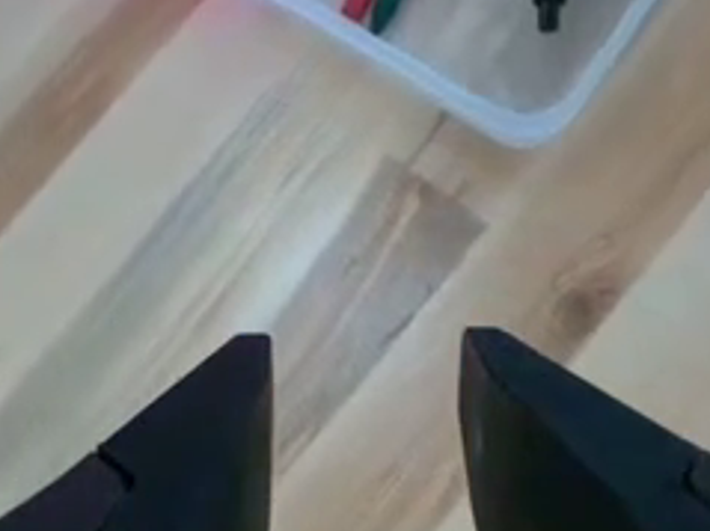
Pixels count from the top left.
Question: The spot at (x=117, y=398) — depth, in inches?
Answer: 12.1in

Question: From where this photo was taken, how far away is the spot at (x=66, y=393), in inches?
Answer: 12.2in

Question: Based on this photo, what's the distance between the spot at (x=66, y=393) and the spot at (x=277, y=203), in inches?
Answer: 3.6in

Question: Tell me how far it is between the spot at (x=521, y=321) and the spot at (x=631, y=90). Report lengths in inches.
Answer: 3.2in

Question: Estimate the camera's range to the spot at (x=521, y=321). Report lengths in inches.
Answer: 11.4in

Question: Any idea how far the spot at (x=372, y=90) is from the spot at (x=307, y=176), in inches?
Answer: 1.4in

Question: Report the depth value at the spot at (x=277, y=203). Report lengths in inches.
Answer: 12.3in

